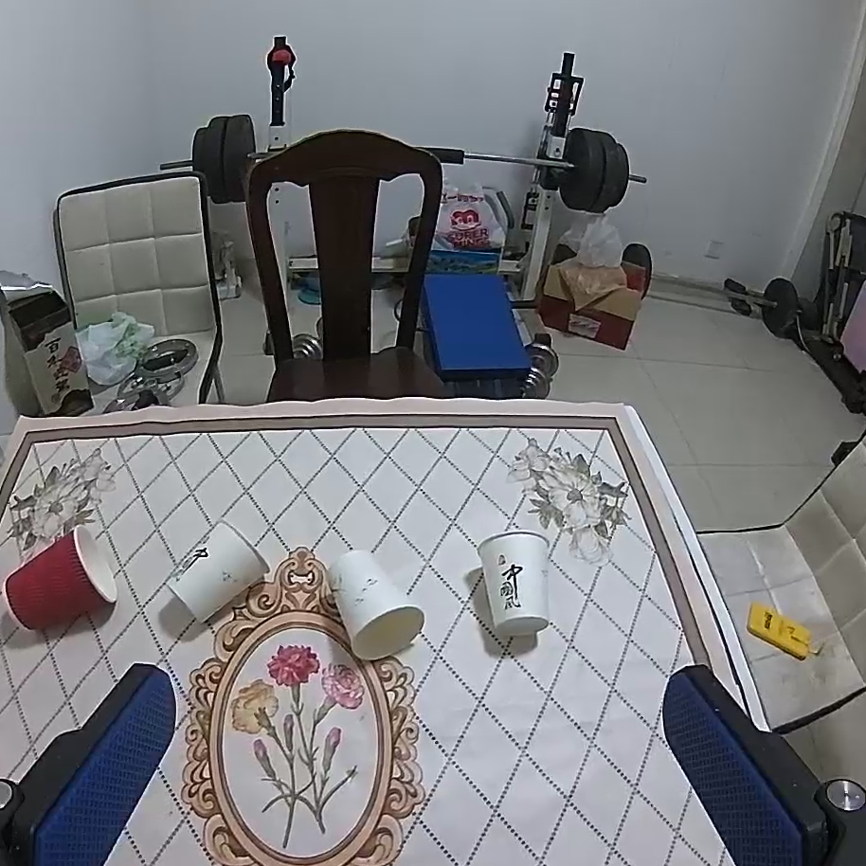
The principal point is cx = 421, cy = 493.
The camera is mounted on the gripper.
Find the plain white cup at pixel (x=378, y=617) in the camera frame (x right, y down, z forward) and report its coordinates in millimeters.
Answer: (-36, 100, 501)
